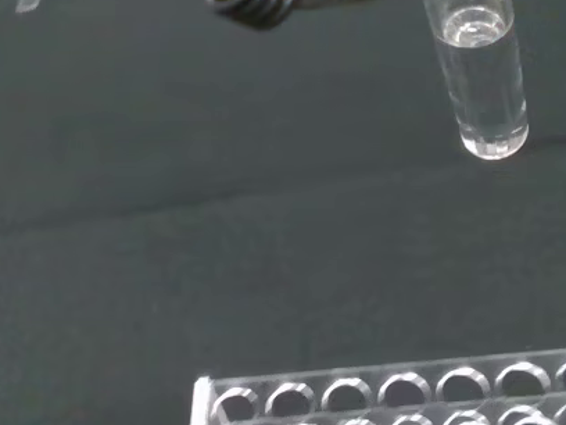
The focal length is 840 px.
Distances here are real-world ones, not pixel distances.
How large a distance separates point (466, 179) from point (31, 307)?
276mm

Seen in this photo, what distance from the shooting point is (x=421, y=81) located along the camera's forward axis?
1.968 ft

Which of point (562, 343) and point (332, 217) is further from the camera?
point (332, 217)

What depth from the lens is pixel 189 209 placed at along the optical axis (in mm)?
550

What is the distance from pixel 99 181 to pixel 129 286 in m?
0.104

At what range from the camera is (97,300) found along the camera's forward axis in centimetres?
50.9

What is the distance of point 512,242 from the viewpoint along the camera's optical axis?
1.590 ft

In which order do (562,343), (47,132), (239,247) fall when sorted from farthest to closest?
(47,132), (239,247), (562,343)

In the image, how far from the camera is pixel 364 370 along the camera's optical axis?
424mm

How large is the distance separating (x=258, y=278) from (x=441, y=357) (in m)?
0.118

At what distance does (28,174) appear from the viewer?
60.3cm

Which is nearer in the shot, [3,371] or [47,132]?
[3,371]

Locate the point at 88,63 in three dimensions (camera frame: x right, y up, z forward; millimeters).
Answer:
(-159, 122, 691)

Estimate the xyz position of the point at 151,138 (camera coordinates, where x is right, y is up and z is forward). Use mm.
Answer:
(-94, 54, 608)

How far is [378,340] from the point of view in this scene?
17.90 inches

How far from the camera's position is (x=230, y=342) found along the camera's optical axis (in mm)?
471

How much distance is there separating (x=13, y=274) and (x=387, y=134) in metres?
0.258

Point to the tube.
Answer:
(482, 67)
